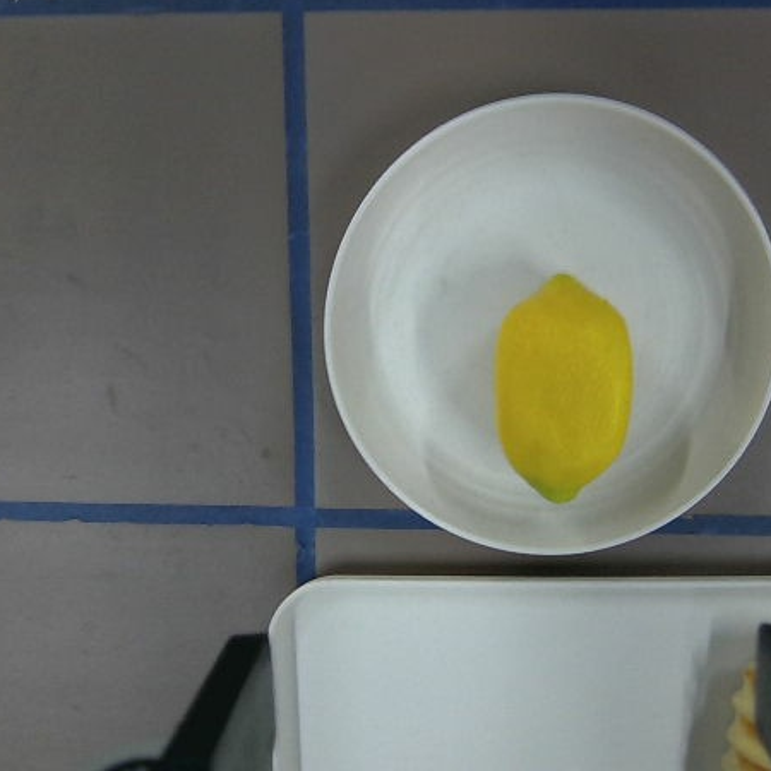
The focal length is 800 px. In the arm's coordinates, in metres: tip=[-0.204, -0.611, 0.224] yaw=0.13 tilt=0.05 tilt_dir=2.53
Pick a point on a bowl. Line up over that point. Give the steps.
Bowl: pixel (537, 187)
Spot straight below the gripper: (496, 450)
Error right in the picture ≈ 0.020 m
Error up in the picture ≈ 0.122 m
Picture right, in the arm's axes = (cos(yaw), sin(yaw)) = (cos(0.13), sin(0.13)) = (0.992, 0.130)
Picture up, in the arm's axes = (-sin(yaw), cos(yaw)) = (-0.130, 0.992)
Move = error right * picture right + error up * picture up = 0.020 * (0.992, 0.130) + 0.122 * (-0.130, 0.992) = (0.004, 0.124) m
Target = tip + move = (-0.204, -0.611) + (0.004, 0.124) = (-0.200, -0.487) m
Length of the move = sqrt(0.004^2 + 0.124^2) = 0.124 m
Lined up before the move (within 0.02 m)? 0.124 >= 0.02, so no
